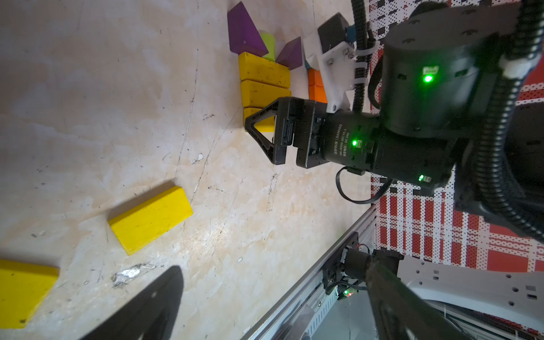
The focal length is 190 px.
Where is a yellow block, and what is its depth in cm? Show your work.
Location: (138, 225)
Edges: (143, 202), (160, 235)
Apparent size = sqrt((160 - 143)^2 + (235 - 202)^2) = 37 px
True size ≈ 3.2 cm
Distance from the camera = focal length * true size / apparent size = 190 * 3.2 / 37 = 16.4 cm
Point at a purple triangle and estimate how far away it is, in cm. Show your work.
Location: (244, 37)
Edges: (229, 40), (255, 26)
Apparent size = sqrt((255 - 229)^2 + (40 - 26)^2) = 30 px
True size ≈ 3.4 cm
Distance from the camera = focal length * true size / apparent size = 190 * 3.4 / 30 = 21.5 cm
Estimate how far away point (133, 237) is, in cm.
16.1
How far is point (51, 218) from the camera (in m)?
0.135
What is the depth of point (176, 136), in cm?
19.5
